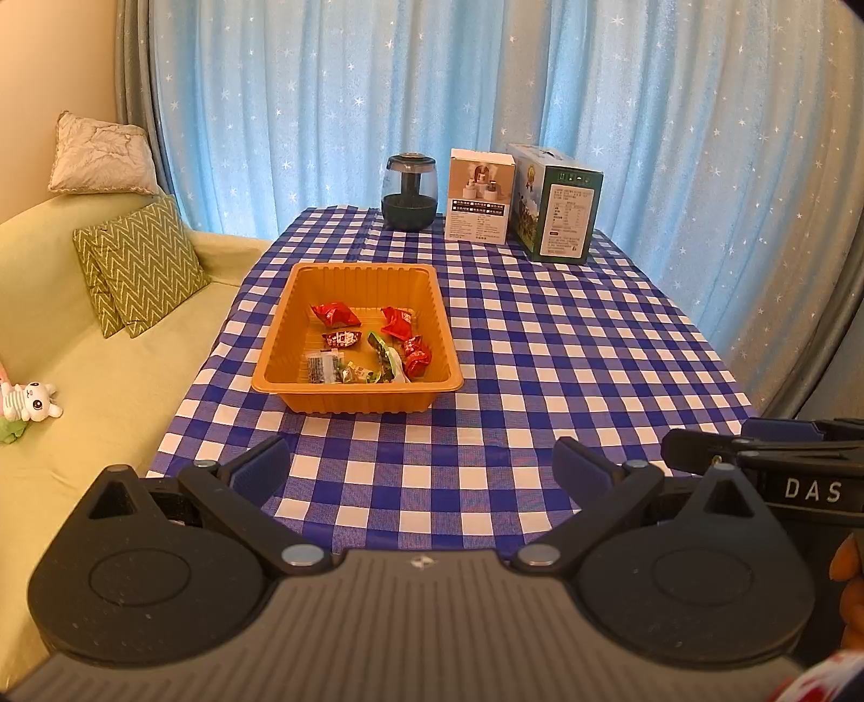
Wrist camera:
Hey, can you tell me if the orange plastic tray at pixel x=281, y=345 is wider than 100 millimetres? True or false? true
If the white box at pixel x=480, y=195 were pushed to the orange plastic tray at pixel x=281, y=345, would it move closer to the viewer or farther from the viewer? closer
For the orange plastic tray at pixel x=281, y=345, the stationary target, which direction must the green box at pixel x=556, y=202 be moved horizontally in the image? left
Someone wants to drag the white box at pixel x=480, y=195 to the orange plastic tray at pixel x=281, y=345. Do they drag it right or left in the picture? left
Relative to the orange plastic tray at pixel x=281, y=345, is the green box at pixel x=556, y=202 closer to or farther from the camera? farther
Moving the green box at pixel x=556, y=202 toward the orange plastic tray at pixel x=281, y=345: up or down, as seen in the picture? down
